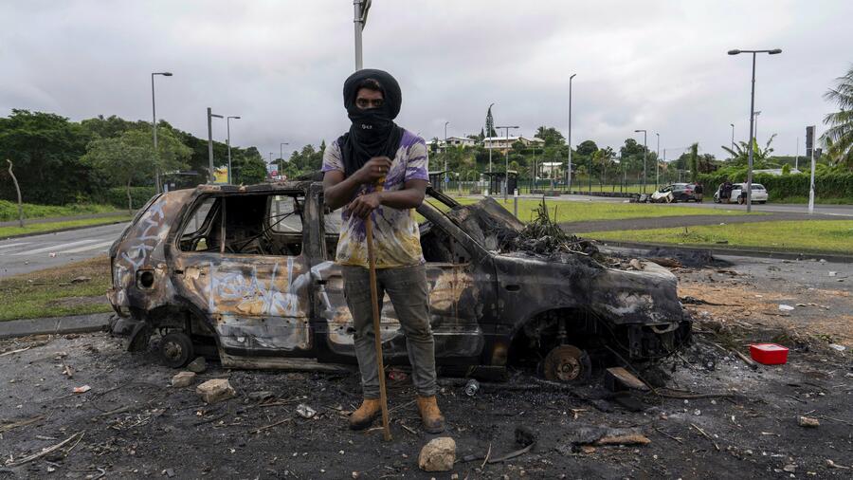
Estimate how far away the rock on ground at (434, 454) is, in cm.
289.8
